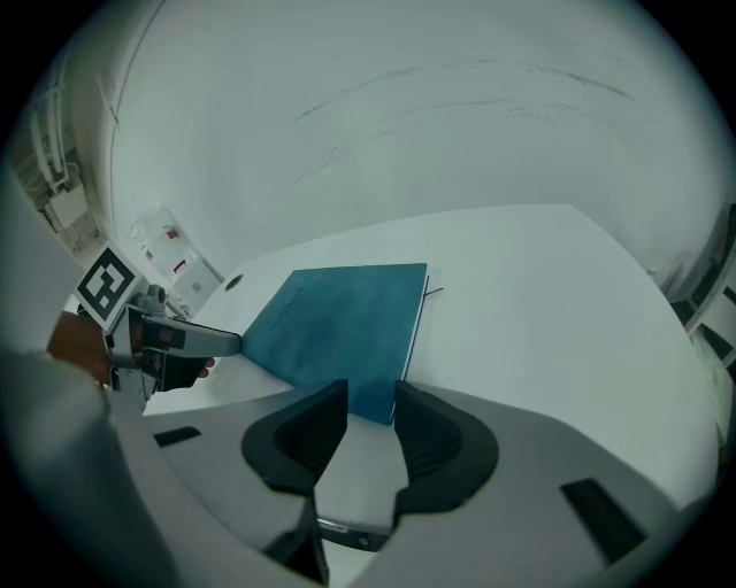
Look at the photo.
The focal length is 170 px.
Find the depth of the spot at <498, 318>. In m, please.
Approx. 0.129 meters
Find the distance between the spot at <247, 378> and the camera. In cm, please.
Approx. 16.3 centimeters
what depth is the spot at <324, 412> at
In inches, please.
Approx. 3.0 inches
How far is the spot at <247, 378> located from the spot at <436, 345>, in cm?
Approx. 20.3 centimeters
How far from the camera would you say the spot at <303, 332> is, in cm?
Approx. 16.6 centimeters
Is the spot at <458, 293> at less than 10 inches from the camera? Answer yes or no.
Yes
